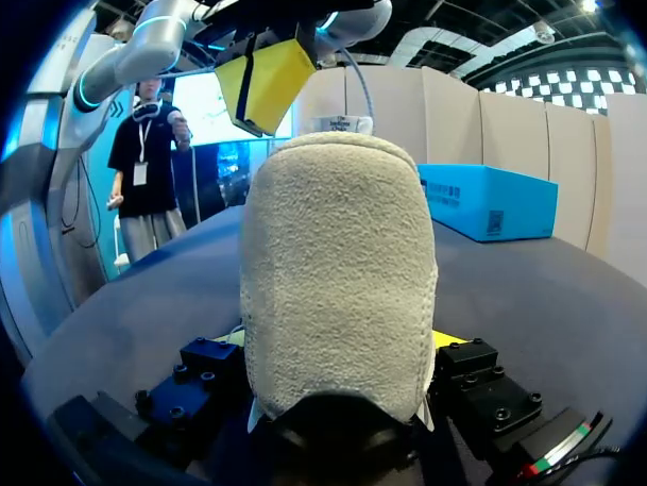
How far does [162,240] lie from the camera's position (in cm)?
101.6

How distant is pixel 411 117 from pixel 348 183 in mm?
1921

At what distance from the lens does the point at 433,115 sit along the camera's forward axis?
4.842 feet

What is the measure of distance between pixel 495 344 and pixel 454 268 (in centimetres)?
14.3

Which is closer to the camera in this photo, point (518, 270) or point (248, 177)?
point (518, 270)

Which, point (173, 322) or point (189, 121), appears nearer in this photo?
point (173, 322)

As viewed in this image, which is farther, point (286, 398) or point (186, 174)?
point (186, 174)

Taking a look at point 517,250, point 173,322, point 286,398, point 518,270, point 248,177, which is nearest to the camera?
point 286,398

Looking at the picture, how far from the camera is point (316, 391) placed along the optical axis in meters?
0.05

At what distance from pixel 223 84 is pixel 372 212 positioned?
8.5cm

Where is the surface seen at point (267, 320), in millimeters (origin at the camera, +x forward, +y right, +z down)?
(62, -17, 23)

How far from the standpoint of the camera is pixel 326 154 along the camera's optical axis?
6.3 centimetres

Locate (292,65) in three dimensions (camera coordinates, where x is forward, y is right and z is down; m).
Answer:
(0.067, -0.014, -0.070)

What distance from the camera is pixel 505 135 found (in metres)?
1.43

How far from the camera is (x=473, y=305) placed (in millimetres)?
174

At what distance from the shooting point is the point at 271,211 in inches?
2.53

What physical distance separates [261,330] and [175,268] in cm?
30.7

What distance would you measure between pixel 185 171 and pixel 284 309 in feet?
6.26

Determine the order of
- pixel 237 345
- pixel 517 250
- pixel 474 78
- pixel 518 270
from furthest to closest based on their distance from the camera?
pixel 474 78 > pixel 517 250 > pixel 518 270 > pixel 237 345

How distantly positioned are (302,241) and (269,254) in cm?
1.1

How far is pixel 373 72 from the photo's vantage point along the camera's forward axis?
149.1cm

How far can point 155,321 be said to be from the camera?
166 millimetres

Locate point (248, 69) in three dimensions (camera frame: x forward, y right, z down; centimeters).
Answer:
(6.9, -3.3, -7.2)
